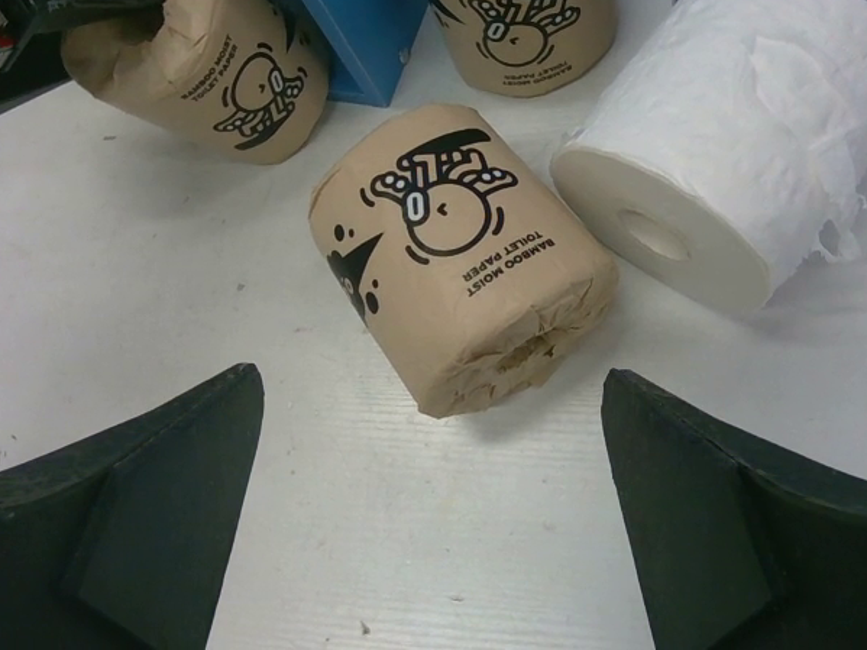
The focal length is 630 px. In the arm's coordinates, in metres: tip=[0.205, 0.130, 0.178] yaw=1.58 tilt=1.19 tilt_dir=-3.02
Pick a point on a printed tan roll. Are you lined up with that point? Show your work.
Printed tan roll: pixel (475, 272)
Where the gripper would land, going straight down: (536, 439)
Error right in the image ≈ -0.007 m
Error up in the image ≈ 0.056 m
Image right, in the arm's axes = (cos(yaw), sin(yaw)) = (cos(1.58), sin(1.58)) = (-0.009, 1.000)
Image up, in the arm's axes = (-sin(yaw), cos(yaw)) = (-1.000, -0.009)
Move = error right × image right + error up × image up = -0.007 × (-0.009, 1.000) + 0.056 × (-1.000, -0.009) = (-0.056, -0.008) m
New position = tip + move = (0.205, 0.130) + (-0.056, -0.008) = (0.149, 0.122) m
Length of the move = √((-0.056)² + (-0.008)²) = 0.057 m
Lined up (within 0.02 m)? 0.057 ≥ 0.02, so no
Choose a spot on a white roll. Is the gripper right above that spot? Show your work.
White roll: pixel (709, 168)
Where the gripper would land, going straight down: (536, 439)
Error right in the image ≈ 0.081 m
Error up in the image ≈ 0.084 m
Image right, in the arm's axes = (cos(yaw), sin(yaw)) = (cos(1.58), sin(1.58)) = (-0.009, 1.000)
Image up, in the arm's axes = (-sin(yaw), cos(yaw)) = (-1.000, -0.009)
Move = error right × image right + error up × image up = 0.081 × (-0.009, 1.000) + 0.084 × (-1.000, -0.009) = (-0.085, 0.080) m
New position = tip + move = (0.205, 0.130) + (-0.085, 0.080) = (0.120, 0.210) m
Length of the move = √((-0.085)² + 0.080²) = 0.117 m
Lined up (within 0.02 m)? 0.117 ≥ 0.02, so no
